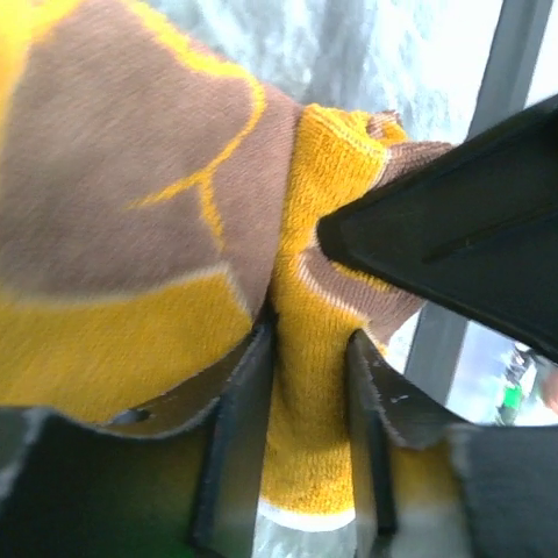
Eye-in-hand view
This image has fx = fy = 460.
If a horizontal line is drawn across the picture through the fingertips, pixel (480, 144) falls above it.
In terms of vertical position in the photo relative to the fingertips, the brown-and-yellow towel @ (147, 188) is further up.
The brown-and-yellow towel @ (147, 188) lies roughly 7.0cm from the fingertips.
